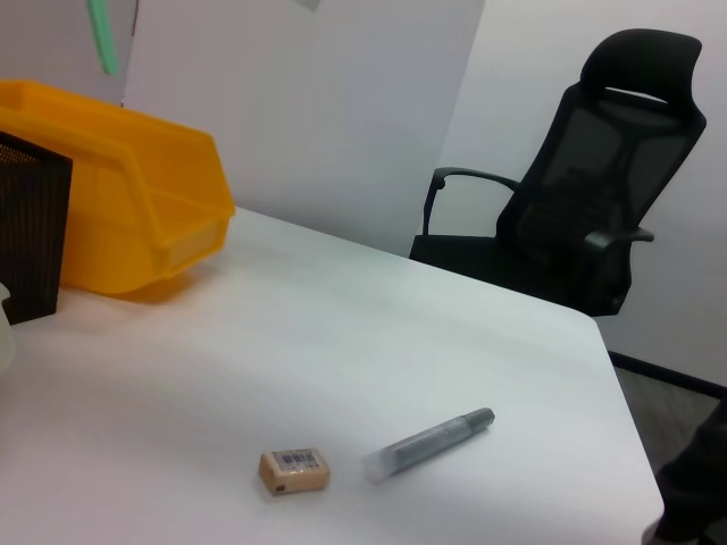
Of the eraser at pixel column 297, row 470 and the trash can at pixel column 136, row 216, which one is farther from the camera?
the trash can
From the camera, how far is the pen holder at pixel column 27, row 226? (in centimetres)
43.4 centimetres
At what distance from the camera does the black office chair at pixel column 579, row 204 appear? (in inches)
86.1 inches
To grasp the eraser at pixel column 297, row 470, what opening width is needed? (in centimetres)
2.1 centimetres
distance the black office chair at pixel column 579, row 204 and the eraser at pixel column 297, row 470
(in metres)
2.001 metres
